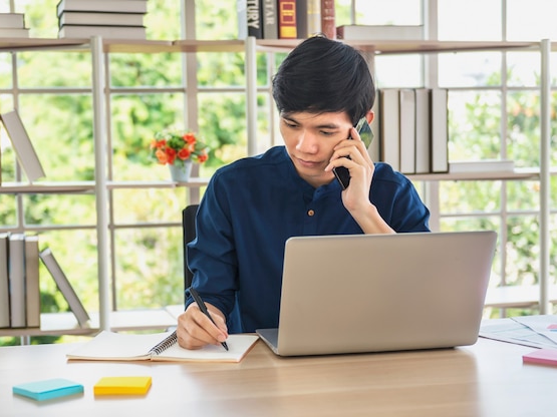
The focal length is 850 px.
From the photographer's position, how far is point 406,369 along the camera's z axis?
1436 mm

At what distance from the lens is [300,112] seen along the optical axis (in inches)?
74.5

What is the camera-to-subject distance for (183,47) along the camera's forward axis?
3.00 meters

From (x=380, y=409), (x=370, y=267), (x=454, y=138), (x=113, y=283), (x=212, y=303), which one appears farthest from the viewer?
(x=454, y=138)

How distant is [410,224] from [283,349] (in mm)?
652

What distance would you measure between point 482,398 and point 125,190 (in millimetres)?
4503

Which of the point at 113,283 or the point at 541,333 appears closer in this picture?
the point at 541,333

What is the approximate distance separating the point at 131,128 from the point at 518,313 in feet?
10.3

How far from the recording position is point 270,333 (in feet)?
5.49

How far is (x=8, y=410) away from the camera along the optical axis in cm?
124

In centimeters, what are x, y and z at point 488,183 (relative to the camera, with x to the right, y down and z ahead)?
(98, -11, 396)

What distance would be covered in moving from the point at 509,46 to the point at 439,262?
196cm

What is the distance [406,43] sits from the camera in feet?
10.1

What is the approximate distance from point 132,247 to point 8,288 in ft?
8.61

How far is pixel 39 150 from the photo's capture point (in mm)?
6185

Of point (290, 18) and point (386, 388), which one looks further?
point (290, 18)

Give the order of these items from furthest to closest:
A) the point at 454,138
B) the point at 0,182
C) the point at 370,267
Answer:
the point at 454,138 → the point at 0,182 → the point at 370,267

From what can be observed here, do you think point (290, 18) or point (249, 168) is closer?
point (249, 168)

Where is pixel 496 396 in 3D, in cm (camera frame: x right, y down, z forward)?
(33, 29, 129)

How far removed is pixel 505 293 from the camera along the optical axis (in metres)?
3.43

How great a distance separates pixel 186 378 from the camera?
139 cm

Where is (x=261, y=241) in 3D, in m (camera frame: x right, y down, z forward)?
(-0.04, 0.08, 2.02)

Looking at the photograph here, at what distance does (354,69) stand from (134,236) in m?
4.07
